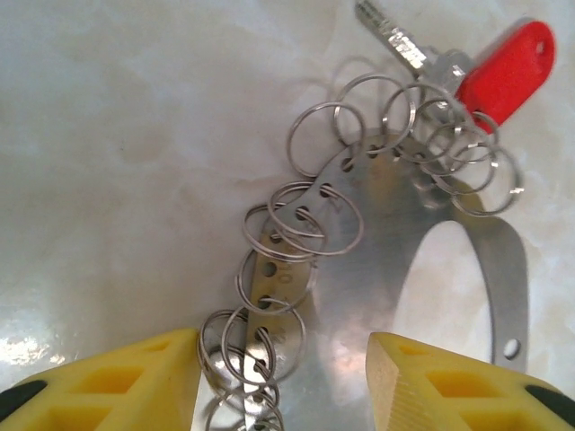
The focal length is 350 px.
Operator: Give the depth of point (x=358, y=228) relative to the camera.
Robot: 0.111m
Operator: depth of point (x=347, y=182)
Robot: 0.107m
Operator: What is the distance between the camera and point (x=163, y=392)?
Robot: 0.068m
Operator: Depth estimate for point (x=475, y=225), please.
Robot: 0.127m
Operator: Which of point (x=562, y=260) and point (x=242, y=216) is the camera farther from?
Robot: Point (x=562, y=260)
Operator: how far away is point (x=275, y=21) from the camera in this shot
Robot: 0.093m
